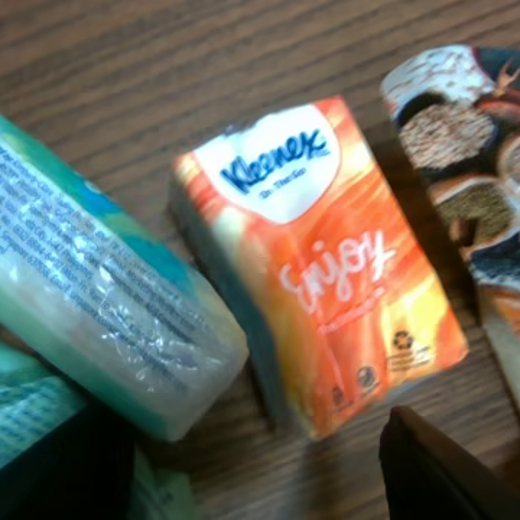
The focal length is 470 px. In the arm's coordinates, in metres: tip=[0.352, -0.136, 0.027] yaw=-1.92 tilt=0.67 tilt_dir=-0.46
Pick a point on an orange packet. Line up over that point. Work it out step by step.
Orange packet: pixel (285, 204)
Where the gripper would land: (239, 410)
Offset right in the picture ≈ 0.009 m
Offset up in the picture ≈ 0.049 m
Picture right, in the arm's axes = (cos(yaw), sin(yaw)) = (cos(-1.92), sin(-1.92)) = (-0.342, -0.940)
Picture up, in the arm's axes = (-sin(yaw), cos(yaw)) = (0.940, -0.342)
Move = offset right * picture right + offset up * picture up = 0.009 * (-0.342, -0.940) + 0.049 * (0.940, -0.342) = (0.043, -0.025) m
Goal = tip + move = (0.352, -0.136) + (0.043, -0.025) = (0.395, -0.161) m
Length of the move = sqrt(0.043^2 + (-0.025)^2) = 0.050 m
Already lined up (within 0.02 m)? 0.050 >= 0.02, so no
